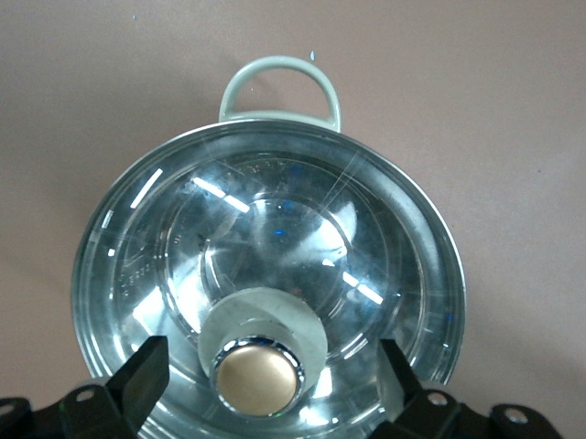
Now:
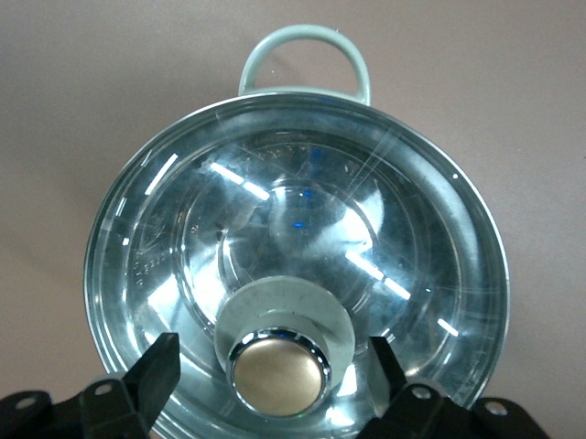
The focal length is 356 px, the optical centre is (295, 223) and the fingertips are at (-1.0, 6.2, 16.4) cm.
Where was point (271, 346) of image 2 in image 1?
[250, 353]
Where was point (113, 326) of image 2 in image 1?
[100, 337]
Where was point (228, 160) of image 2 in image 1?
[210, 175]
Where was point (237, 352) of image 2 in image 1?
[219, 359]
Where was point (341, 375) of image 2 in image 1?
[316, 378]
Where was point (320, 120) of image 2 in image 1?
[295, 143]
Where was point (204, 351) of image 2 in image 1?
[188, 358]
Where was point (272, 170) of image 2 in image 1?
[252, 184]
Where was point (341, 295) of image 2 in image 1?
[318, 302]
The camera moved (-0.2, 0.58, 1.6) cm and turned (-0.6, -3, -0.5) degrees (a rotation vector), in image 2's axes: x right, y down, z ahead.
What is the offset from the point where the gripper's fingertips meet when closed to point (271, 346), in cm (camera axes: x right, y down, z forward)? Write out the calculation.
Match in image 1: (250, 353)
Lens distortion: small
With the camera's turn undone = (250, 353) rotated by (0.6, 3, 0.5) degrees = (268, 348)
Shift in x = 268 - 271 = -3 px, too small to triangulate
Depth ≈ 14.6 cm
Right of the camera = (x - centre x) * depth / focal length = (271 - 295) * 14.6 / 356 = -1.0 cm
Down from the camera = (y - centre y) * depth / focal length = (346 - 223) * 14.6 / 356 = 5.0 cm
From the fingertips = (right, down, depth) - fingertips = (-1.0, 5.0, 14.6) - (-1.0, 6.2, 16.4) = (0.0, -1.2, -1.8) cm
Between the fingers? maybe
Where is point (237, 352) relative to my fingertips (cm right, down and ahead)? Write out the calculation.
Match in image 1: (219, 359)
Lens distortion: small
With the camera's turn undone = (219, 359) rotated by (0.6, 3, 0.5) degrees = (237, 353)
Shift in y = 353 - 352 = 1 px, too small to triangulate
Depth ≈ 14.8 cm
Right of the camera = (x - centre x) * depth / focal length = (237 - 295) * 14.8 / 356 = -2.4 cm
Down from the camera = (y - centre y) * depth / focal length = (352 - 223) * 14.8 / 356 = 5.4 cm
From the fingertips = (right, down, depth) - fingertips = (-2.4, 5.4, 14.8) - (-1.0, 6.2, 16.4) = (-1.4, -0.8, -1.6) cm
Between the fingers? yes
